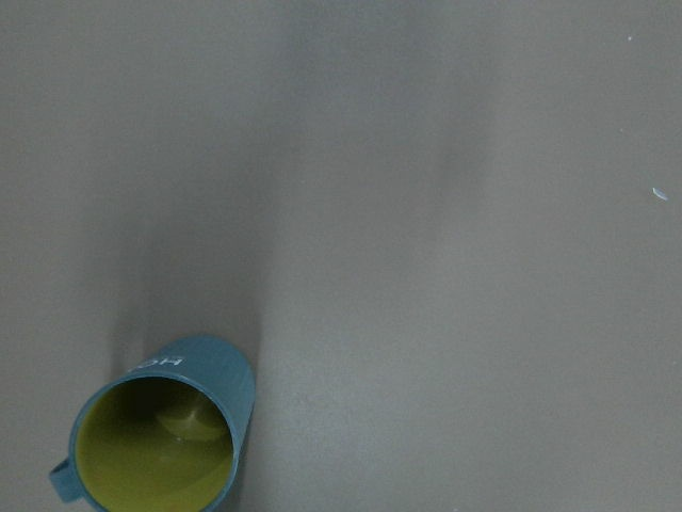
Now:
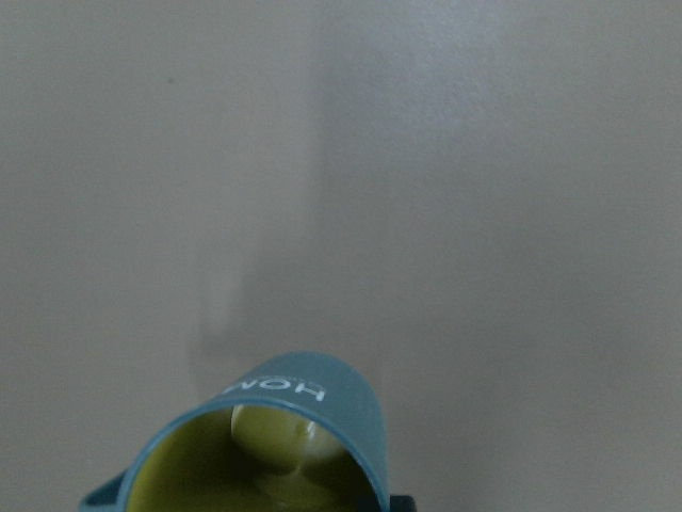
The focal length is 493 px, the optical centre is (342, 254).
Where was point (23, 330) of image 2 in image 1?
out of view
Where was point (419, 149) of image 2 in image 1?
out of view
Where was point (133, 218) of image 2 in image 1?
out of view
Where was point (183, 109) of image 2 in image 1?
out of view
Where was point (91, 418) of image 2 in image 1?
out of view
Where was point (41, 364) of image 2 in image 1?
out of view
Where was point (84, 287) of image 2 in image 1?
out of view
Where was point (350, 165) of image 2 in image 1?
out of view
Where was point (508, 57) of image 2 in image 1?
out of view
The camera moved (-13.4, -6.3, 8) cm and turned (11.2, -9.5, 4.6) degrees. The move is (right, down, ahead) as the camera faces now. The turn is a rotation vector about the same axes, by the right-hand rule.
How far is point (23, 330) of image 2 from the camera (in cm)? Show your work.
Match in image 1: out of view, so can't triangulate
Depth by eye ≈ 30.4 cm
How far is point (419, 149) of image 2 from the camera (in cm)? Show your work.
Match in image 1: out of view, so can't triangulate
Depth by eye ≈ 29.2 cm
